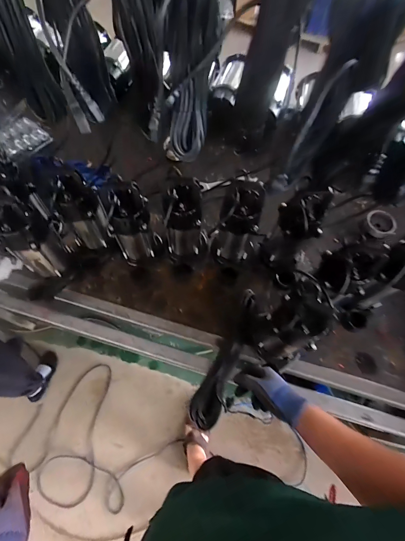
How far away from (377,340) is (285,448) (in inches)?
32.88

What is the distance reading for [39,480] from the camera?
3.984ft

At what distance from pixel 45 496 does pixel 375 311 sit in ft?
4.892

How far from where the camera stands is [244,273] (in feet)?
2.584

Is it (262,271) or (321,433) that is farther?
(262,271)

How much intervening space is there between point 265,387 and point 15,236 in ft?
1.940

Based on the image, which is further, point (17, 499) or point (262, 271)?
point (262, 271)

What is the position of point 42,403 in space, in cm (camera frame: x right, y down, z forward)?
(-76.4, 63.2, 133.1)

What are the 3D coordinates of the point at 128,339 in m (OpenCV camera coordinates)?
(-0.193, 0.181, 0.735)

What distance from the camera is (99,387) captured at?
1384 mm

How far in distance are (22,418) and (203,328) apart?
1.126 meters

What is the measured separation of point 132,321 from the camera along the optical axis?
2.488ft

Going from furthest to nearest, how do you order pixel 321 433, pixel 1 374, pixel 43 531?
pixel 43 531 → pixel 1 374 → pixel 321 433

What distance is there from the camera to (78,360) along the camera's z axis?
1415 mm

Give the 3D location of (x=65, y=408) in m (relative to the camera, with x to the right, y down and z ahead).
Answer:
(-0.655, 0.656, 1.334)

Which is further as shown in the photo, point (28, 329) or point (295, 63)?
point (28, 329)

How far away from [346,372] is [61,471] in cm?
127.9

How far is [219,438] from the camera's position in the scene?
1.302 meters

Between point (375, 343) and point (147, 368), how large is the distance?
1.059 metres

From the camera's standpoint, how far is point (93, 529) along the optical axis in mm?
1165

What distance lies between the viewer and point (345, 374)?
726 mm

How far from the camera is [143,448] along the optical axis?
1308 millimetres

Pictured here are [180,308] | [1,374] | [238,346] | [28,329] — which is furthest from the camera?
[28,329]
